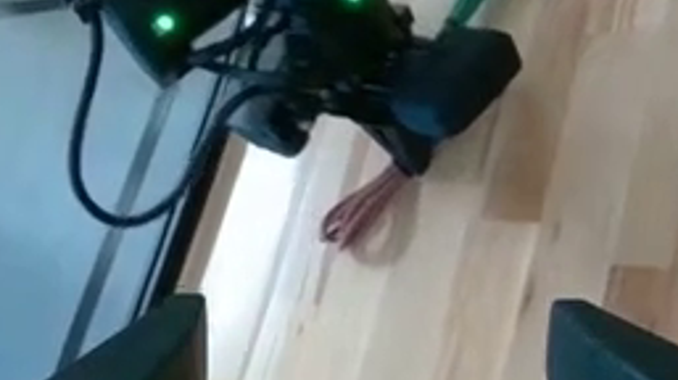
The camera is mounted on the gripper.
Weighing the spot at 156,9 against the spot at 286,209 for camera distance, the nearer is the spot at 156,9.
The distance between the lens and the spot at 447,286 is 497 millimetres.
From where the picture was taken, the spot at 98,141 is about 2580 millimetres away.
The depth of the spot at 433,207 is 527 millimetres.
The z-distance from the camera to the spot at 291,193 is 605 millimetres.
The z-distance from the camera to the spot at 230,323 is 587 millimetres.
Between the spot at 433,207 and the spot at 98,141, the distance is 2207 millimetres.
